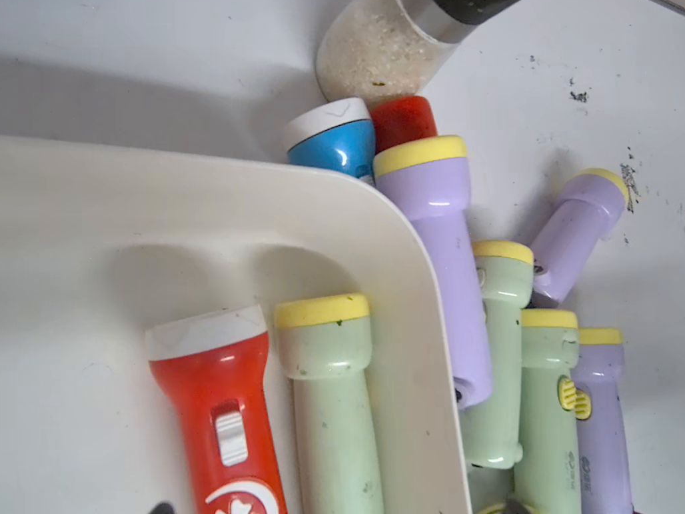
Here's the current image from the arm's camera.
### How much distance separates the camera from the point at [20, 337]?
6.9 in

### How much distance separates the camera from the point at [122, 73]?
8.6 in

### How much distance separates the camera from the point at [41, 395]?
6.8 in

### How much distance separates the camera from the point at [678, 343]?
16.5 in

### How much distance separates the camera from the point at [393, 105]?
9.7 in

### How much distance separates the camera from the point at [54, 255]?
7.3 in

